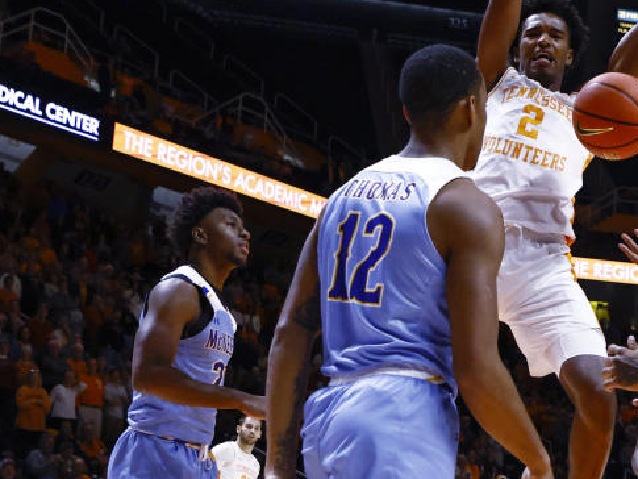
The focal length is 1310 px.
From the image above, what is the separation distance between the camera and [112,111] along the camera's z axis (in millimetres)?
18435

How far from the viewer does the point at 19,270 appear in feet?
54.7

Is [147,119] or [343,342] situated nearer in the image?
[343,342]

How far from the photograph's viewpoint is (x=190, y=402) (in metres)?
4.94

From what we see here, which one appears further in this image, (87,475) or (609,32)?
(609,32)

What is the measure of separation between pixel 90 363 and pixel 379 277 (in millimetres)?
12713

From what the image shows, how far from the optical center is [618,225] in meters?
24.2

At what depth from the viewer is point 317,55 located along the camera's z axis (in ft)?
89.8

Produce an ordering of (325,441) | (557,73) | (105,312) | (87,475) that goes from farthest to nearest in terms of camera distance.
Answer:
(105,312) > (87,475) > (557,73) > (325,441)

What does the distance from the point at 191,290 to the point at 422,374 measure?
2169 mm

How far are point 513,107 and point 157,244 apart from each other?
52.1 ft

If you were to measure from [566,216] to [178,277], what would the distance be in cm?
164

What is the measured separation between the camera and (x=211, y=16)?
27.0 metres

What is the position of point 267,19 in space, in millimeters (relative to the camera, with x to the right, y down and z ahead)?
(-1055, -4546, 27125)

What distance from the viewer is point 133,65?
2170 cm

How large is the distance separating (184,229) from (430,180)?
2.48 m

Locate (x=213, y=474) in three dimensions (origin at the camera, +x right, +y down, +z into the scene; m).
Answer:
(-0.42, 0.95, 5.30)

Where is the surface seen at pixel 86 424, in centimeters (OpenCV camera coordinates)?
(-263, 209, 1490)

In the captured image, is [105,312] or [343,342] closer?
[343,342]

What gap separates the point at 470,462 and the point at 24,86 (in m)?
8.26

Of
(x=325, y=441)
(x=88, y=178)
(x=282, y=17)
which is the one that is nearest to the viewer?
(x=325, y=441)

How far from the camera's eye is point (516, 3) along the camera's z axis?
5160 mm

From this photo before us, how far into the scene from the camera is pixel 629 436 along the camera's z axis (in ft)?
73.5
